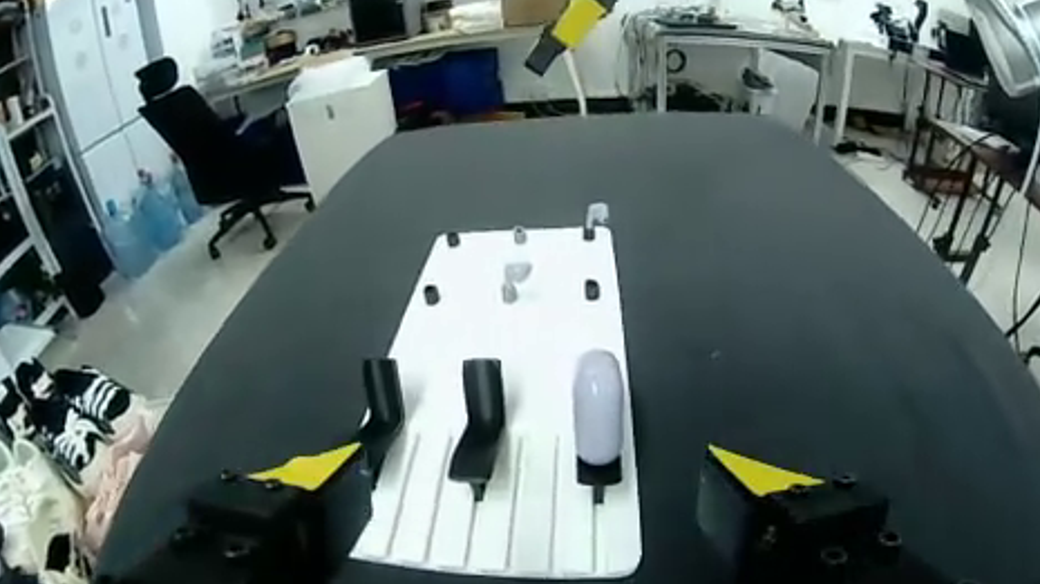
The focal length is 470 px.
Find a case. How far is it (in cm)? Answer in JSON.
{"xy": [598, 408], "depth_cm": 20.1}
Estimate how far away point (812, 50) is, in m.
1.94
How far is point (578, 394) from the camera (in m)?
0.21
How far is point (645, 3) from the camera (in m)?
2.57
